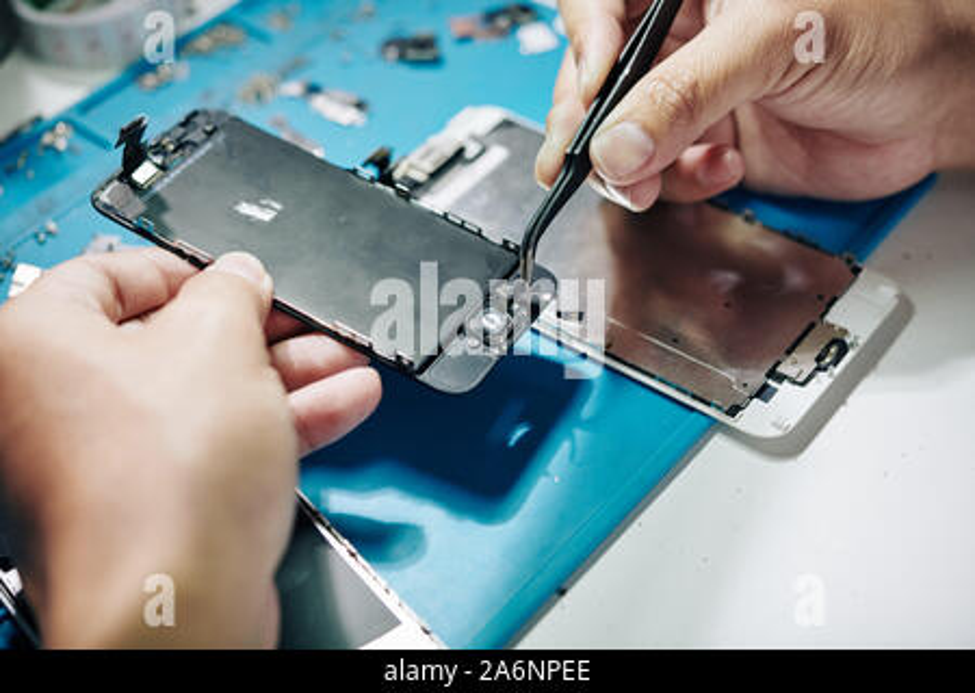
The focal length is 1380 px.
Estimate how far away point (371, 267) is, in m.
0.31
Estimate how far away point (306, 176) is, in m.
0.33
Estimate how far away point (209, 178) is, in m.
0.32
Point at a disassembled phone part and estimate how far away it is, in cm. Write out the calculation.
Pixel: (668, 280)
Edges: (412, 154), (846, 367)
Span in pixels = √((846 - 412)² + (367 - 154)²) = 483 px
Actual span ≈ 11.5 cm
Depth = focal length × actual span / span in pixels = 1380 × 11.5 / 483 = 32.9 cm
